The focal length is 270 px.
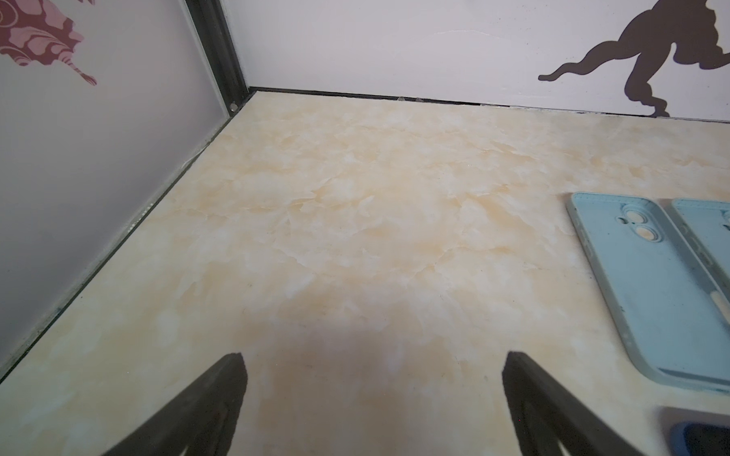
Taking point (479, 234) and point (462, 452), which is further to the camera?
point (479, 234)

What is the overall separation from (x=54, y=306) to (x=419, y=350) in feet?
1.021

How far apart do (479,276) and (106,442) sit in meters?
0.240

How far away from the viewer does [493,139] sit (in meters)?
0.318

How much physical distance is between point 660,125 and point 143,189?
0.640 meters

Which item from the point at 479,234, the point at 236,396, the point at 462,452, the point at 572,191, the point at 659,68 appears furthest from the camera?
the point at 659,68

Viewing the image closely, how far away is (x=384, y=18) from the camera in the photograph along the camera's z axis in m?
0.351

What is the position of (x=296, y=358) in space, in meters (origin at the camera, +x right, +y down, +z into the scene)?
(-0.042, 0.076, 0.175)

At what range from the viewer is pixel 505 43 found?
350 mm

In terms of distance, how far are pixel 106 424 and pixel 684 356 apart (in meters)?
0.341

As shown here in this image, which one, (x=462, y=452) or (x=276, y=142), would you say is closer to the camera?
(x=462, y=452)

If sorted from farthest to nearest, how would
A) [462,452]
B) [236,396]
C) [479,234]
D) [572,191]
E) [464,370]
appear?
[572,191]
[479,234]
[464,370]
[462,452]
[236,396]

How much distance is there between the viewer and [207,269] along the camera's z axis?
217mm

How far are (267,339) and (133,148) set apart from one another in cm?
27.1

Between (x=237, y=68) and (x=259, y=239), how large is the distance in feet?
1.038

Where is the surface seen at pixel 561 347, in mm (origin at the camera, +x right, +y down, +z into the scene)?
(126, 72, 174)

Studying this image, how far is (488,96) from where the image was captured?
39.6 cm

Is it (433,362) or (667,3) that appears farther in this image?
(667,3)

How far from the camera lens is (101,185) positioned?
276 mm

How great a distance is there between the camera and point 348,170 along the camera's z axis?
28.7cm

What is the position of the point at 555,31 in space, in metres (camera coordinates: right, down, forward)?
(0.249, -0.240, 0.335)

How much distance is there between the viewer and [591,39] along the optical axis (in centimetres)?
33.6

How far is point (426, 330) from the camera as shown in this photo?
0.183m
